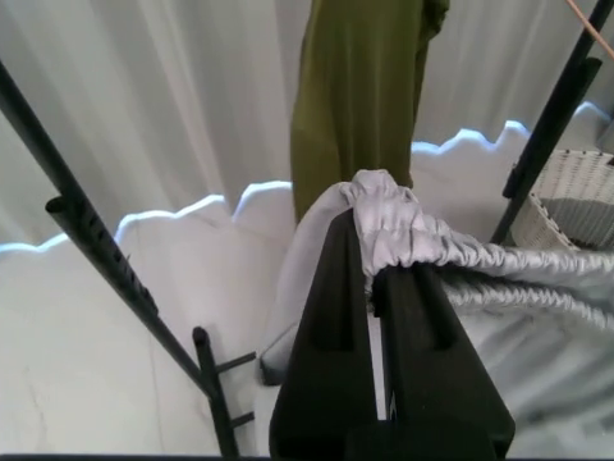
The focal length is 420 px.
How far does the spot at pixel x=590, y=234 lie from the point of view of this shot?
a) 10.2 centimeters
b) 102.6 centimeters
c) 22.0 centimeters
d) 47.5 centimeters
b
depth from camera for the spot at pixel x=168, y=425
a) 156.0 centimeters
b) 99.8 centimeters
b
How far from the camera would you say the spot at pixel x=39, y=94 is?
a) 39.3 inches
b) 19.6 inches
a
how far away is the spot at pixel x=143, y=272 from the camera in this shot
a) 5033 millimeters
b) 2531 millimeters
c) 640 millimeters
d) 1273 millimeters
d
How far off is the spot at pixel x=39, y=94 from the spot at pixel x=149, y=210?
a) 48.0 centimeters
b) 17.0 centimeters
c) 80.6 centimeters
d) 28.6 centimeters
a
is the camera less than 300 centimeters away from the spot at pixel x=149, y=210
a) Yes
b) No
a
